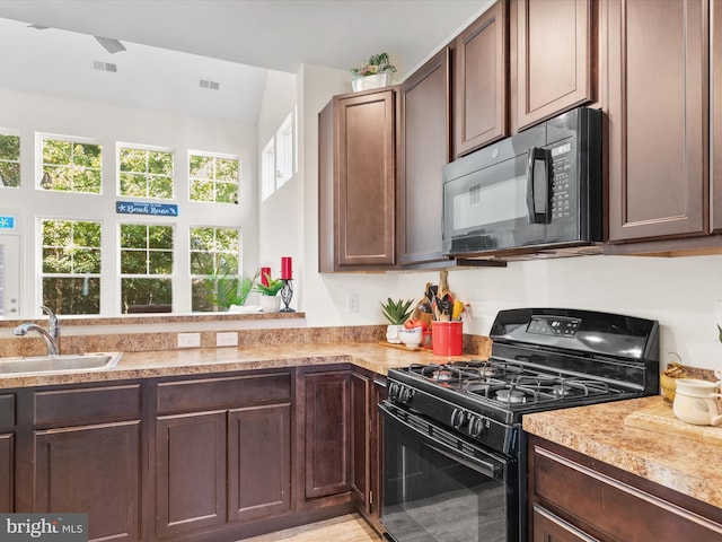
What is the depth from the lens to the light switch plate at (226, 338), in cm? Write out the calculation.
Opposite edges: (216, 339), (238, 339)
Real size parallel to the image plane ≈ 13.2 cm
Apparent size = 238 − 216 = 22 px
Focal length ≈ 460 px
Depth = focal length × real size / apparent size = 460 × 13.2 / 22 = 276.0 cm
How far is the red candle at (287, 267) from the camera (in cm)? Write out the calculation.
Opposite edges: (286, 256), (286, 280)
Real size parallel to the image plane ≈ 15.3 cm
Apparent size = 280 − 256 = 24 px
Depth = focal length × real size / apparent size = 460 × 15.3 / 24 = 293.2 cm
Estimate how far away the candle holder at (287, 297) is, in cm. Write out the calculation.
Opposite edges: (287, 279), (287, 312)
Real size parallel to the image plane ≈ 21.1 cm
Apparent size = 312 − 279 = 33 px
Depth = focal length × real size / apparent size = 460 × 21.1 / 33 = 294.1 cm
